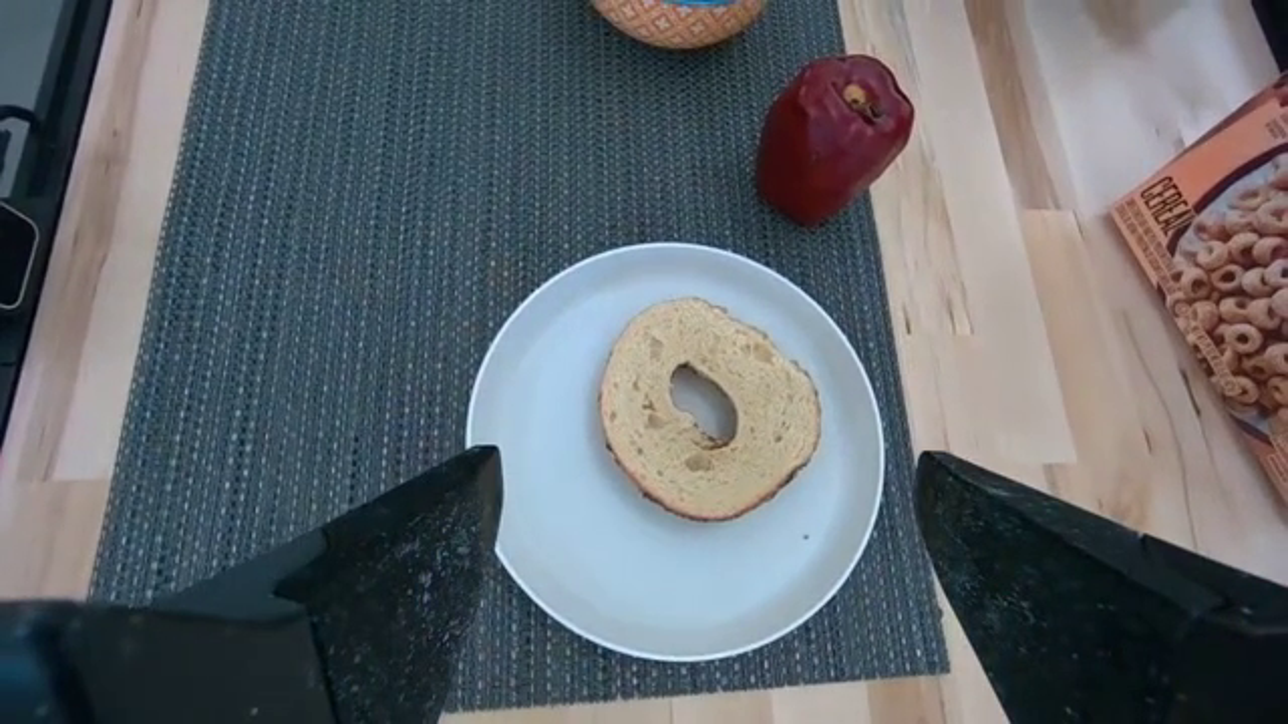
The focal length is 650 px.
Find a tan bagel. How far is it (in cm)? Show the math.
Location: (709, 479)
Opposite edges: (624, 332), (780, 488)
Size in the image = √((780 - 624)² + (488 - 332)²) = 221 px
Actual size ≈ 10.1 cm
Depth = focal length · actual size / size in the image = 650 · 10.1 / 221 = 29.7 cm
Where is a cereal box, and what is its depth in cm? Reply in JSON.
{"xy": [1200, 220], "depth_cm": 34.6}
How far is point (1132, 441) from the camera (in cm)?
34.8
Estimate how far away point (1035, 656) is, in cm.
7.8
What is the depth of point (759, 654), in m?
0.288
